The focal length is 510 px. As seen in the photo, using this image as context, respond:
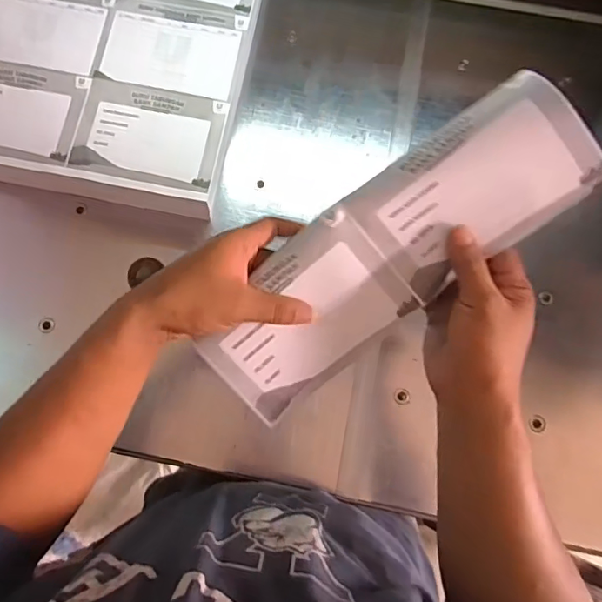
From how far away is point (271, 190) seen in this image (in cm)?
57.2

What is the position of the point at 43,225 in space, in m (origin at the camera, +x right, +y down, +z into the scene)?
(-0.293, -0.085, 0.543)

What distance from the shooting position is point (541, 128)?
36.0 centimetres

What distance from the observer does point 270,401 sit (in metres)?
0.405

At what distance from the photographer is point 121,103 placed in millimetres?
526

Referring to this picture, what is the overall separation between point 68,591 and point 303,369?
21.4 cm

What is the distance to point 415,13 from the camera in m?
0.636

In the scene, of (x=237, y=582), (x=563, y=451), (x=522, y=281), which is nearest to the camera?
(x=237, y=582)

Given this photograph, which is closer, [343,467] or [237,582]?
[237,582]

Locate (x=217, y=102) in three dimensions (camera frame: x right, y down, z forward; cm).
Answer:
(-9.3, -21.4, 53.7)

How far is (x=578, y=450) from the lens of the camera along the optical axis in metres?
0.583

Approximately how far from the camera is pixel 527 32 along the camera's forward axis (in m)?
0.622

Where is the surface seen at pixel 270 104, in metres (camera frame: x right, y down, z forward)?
(-0.041, -0.230, 0.593)

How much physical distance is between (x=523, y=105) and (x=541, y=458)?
42.2 centimetres

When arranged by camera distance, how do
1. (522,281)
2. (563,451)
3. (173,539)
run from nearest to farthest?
(173,539), (522,281), (563,451)

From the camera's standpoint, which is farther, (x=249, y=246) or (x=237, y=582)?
(x=249, y=246)

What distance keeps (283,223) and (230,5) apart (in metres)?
0.328

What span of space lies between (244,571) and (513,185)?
31.3cm

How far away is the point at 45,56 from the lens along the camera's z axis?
528 millimetres

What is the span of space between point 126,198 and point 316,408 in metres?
0.297

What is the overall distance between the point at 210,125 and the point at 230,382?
11.21 inches

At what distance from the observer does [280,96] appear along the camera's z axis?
59.7cm

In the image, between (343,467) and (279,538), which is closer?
(279,538)
